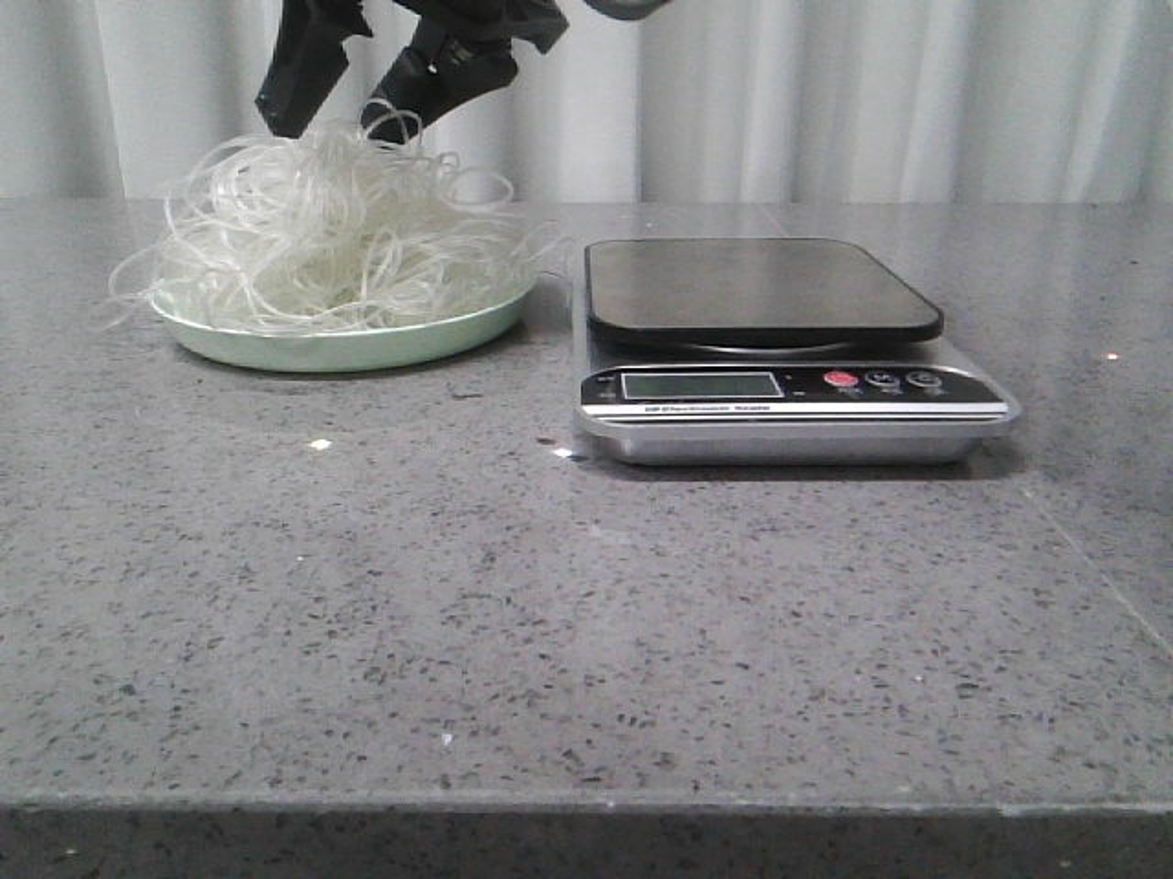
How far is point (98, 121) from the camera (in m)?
0.830
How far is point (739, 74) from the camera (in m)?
0.768
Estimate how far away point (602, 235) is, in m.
0.775
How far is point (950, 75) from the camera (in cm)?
72.0
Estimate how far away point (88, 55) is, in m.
0.813
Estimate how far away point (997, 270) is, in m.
0.850
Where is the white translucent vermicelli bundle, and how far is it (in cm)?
(323, 227), 77.3 cm
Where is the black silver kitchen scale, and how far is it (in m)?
(809, 352), 0.342 m
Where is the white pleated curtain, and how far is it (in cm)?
(103, 101), 82.7 cm
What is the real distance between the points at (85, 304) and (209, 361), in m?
0.538
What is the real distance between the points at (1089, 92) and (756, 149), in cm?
27.3
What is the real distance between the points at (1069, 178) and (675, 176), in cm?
33.4
